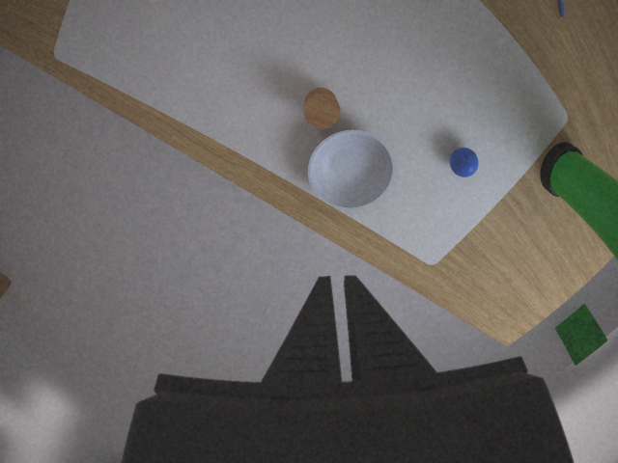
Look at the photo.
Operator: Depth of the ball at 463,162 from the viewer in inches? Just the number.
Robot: 13.4
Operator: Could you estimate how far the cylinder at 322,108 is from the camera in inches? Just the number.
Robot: 11.8
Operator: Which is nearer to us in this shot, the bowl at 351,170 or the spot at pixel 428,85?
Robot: spot at pixel 428,85
